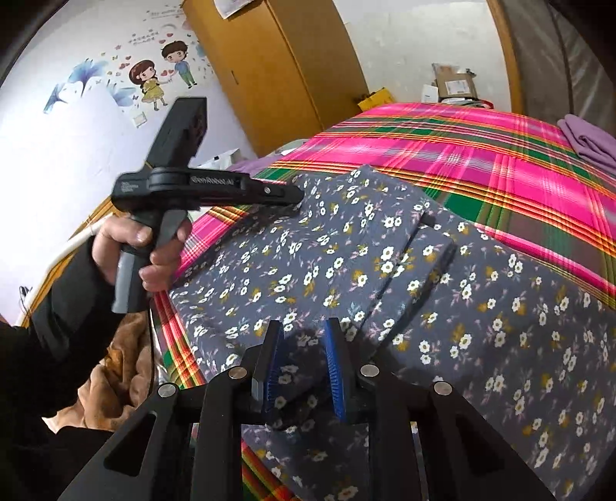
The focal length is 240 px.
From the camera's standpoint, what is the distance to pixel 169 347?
185 mm

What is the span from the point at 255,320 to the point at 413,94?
1.58 metres

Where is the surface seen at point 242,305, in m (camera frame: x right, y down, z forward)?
(-0.047, 0.030, 0.166)

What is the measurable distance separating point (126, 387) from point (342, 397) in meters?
0.71

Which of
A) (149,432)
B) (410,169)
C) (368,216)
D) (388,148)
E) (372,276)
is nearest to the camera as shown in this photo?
(149,432)

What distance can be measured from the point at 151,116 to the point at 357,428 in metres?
1.84

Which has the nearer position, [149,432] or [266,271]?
[149,432]

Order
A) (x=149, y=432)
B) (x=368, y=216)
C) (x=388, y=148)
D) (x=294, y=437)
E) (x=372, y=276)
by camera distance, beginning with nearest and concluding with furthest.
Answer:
(x=149, y=432), (x=294, y=437), (x=372, y=276), (x=368, y=216), (x=388, y=148)

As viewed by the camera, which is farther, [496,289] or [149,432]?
[496,289]

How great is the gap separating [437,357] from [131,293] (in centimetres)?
23.2

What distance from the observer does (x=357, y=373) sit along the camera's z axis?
2.98 inches

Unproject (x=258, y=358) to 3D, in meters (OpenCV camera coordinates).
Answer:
(-0.019, 0.036, 0.084)

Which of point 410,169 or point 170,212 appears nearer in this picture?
point 170,212

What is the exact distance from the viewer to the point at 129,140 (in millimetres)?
1079

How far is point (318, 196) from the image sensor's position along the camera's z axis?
21.0 centimetres

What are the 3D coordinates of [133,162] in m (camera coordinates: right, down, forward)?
(-1.162, -0.679, 1.156)

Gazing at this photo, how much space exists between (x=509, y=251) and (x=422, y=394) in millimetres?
115

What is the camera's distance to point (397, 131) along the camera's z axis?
35.2cm

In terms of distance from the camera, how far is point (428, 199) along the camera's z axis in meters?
0.17

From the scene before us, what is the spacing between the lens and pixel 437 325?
114mm

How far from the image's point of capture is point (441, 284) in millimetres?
127

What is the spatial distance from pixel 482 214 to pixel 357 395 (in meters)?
0.19

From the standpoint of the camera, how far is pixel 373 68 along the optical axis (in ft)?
3.63
